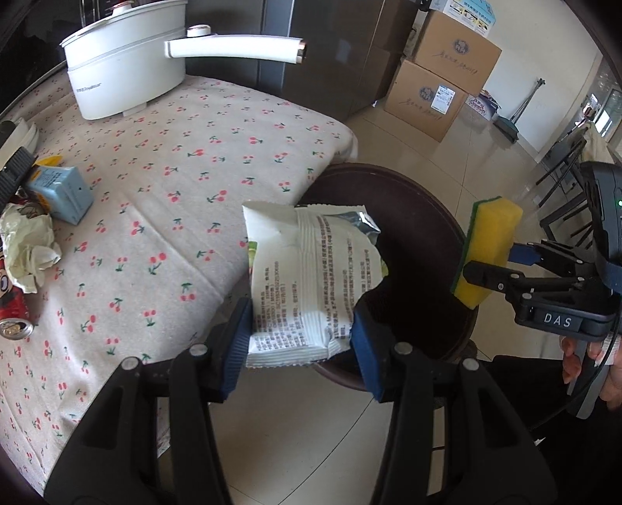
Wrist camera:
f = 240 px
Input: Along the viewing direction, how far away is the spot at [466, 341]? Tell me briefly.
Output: The camera is separated from the spot at [466, 341] by 0.188m.
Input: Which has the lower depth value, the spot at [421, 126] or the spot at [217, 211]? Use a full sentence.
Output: Between the spot at [421, 126] and the spot at [217, 211], the one that comes first in depth is the spot at [217, 211].
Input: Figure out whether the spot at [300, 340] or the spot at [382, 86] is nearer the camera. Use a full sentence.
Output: Of the spot at [300, 340] and the spot at [382, 86], the one nearer the lens is the spot at [300, 340].
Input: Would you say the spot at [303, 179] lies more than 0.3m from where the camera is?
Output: nope
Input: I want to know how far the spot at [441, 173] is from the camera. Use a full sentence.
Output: Relative to the camera, the spot at [441, 173] sits at a depth of 0.799m.
